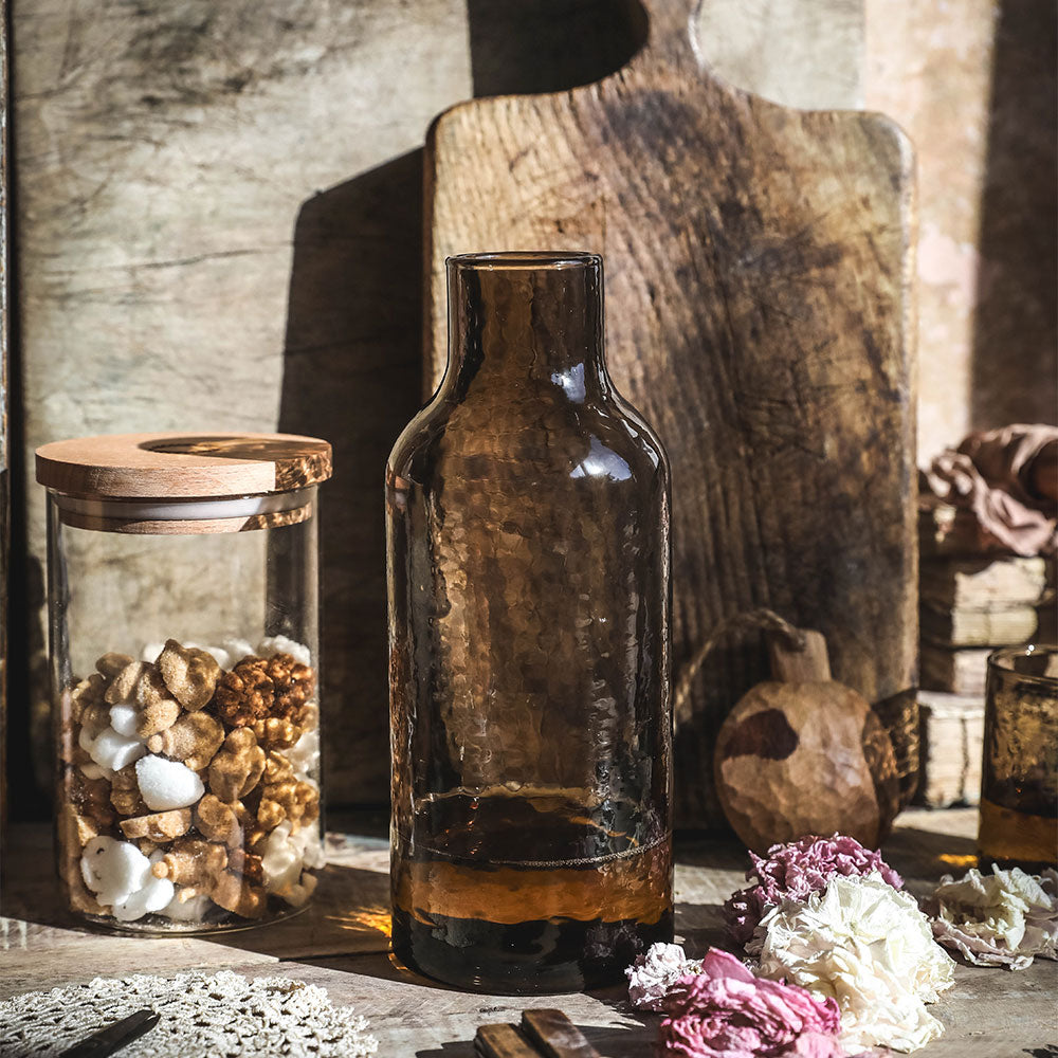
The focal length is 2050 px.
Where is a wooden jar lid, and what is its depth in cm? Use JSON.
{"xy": [183, 466], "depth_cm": 70.3}
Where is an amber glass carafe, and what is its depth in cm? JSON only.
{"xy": [529, 644], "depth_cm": 70.6}
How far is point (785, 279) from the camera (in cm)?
81.5
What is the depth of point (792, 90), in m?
0.838
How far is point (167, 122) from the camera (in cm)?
81.2
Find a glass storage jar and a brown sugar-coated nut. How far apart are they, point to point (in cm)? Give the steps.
Glass storage jar: pixel (185, 674), depth ≈ 71.2 cm
Brown sugar-coated nut: pixel (286, 796), depth ≈ 73.4 cm
Offset in the image plane ≈ 5.5 cm
Depth offset = 73.4 - 71.2 = 2.2 cm
Distance = √(offset in the image plane² + depth offset²) = √(5.5² + 2.2²) = 5.9 cm
